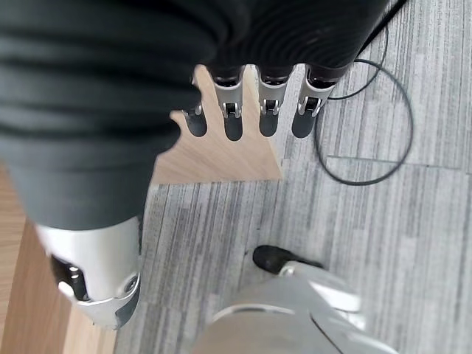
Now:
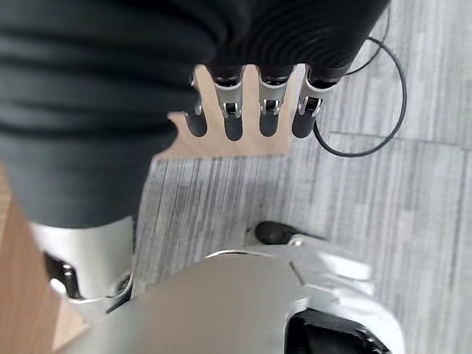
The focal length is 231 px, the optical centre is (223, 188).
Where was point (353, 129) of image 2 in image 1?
[351, 153]
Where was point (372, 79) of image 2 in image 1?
[370, 102]
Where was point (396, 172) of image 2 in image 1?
[396, 197]
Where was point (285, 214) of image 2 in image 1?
[283, 238]
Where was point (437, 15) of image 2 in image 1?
[438, 34]
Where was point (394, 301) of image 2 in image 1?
[396, 332]
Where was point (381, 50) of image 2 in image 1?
[379, 72]
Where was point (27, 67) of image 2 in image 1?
on the gripper
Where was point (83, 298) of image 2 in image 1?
on the gripper
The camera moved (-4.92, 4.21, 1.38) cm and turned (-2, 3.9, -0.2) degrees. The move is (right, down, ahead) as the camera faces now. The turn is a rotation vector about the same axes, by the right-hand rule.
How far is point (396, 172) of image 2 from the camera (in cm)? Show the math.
Same point in image 1: (396, 197)
Lens distortion: small
With the camera's turn undone = (396, 197) rotated by (2, -3.9, 0.2) degrees = (372, 189)
Disparity in x = 372 - 396 = -24 px
Pixels from centre = 372 - 223 = 149 px
Depth = (focal length * move right - pixels from centre * move ahead) / disparity = (231 * (-4.92) - 149 * 1.38) / (-24) = (-1136.52 - 205.62) / (-24) = -1342.14 / (-24) = 55.9 cm
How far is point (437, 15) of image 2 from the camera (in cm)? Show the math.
Same point in image 1: (438, 34)
Lens distortion: too large to triangulate
Estimated depth ≈ 59.2 cm
